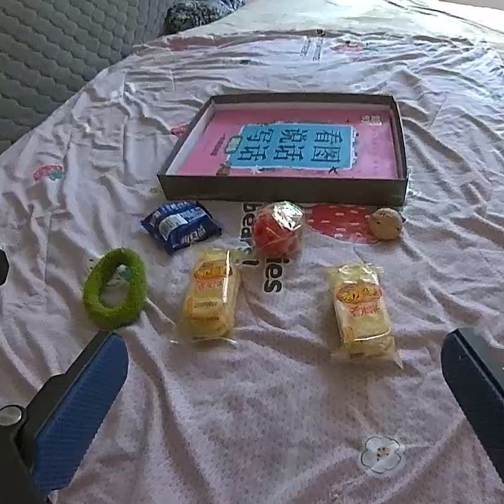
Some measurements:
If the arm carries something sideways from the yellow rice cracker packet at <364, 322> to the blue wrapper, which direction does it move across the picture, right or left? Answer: Left.
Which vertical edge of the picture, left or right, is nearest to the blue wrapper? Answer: Left.
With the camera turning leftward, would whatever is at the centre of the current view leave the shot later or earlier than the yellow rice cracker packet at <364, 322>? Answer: Later.
